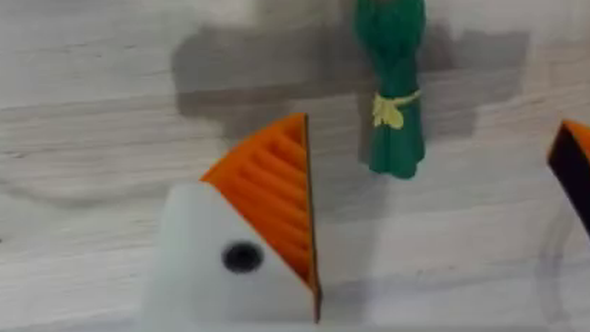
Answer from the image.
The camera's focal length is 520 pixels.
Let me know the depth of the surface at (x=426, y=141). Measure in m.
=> 0.291 metres
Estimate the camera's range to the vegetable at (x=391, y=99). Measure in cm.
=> 25.7 centimetres
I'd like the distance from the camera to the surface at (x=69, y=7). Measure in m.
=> 0.243 metres
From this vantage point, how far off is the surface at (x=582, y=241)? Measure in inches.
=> 13.0 inches
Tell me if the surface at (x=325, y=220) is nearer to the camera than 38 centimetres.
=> yes
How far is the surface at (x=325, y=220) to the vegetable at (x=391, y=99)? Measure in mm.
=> 84 millimetres
